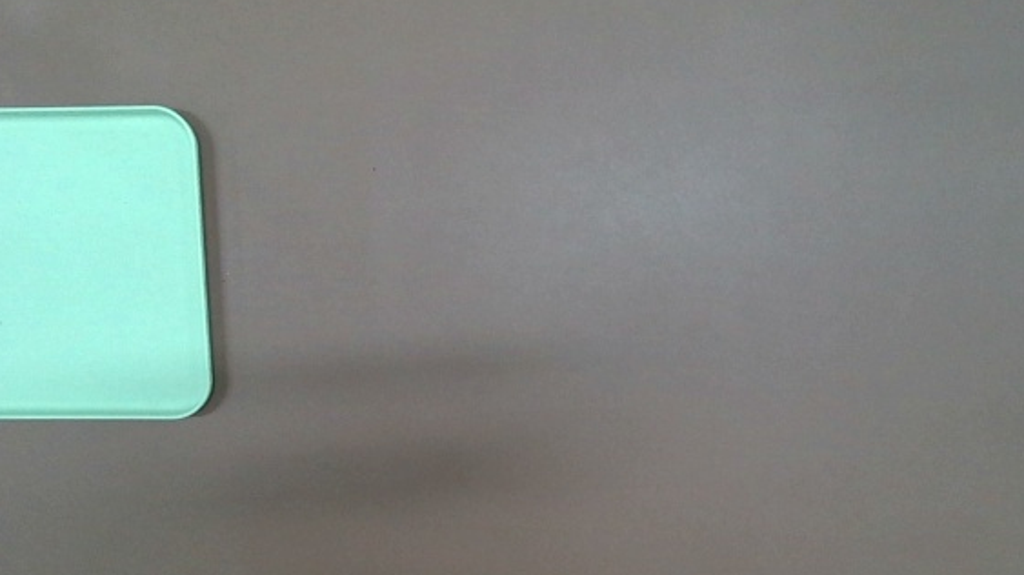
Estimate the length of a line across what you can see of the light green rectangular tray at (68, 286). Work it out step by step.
True span ≈ 26.6 cm
Edges: (70, 110), (70, 417)
Apparent span = 417 - 110 = 307 px
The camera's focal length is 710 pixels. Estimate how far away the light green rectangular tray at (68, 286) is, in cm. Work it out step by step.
Depth = focal length · true span / apparent span = 710 · 26.6 / 307 = 61.5 cm
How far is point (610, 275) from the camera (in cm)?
59.2
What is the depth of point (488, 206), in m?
0.59
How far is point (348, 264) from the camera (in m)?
0.60
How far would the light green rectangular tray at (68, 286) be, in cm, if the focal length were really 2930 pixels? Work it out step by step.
Depth = focal length · true span / apparent span = 2930 · 26.6 / 307 = 253.9 cm
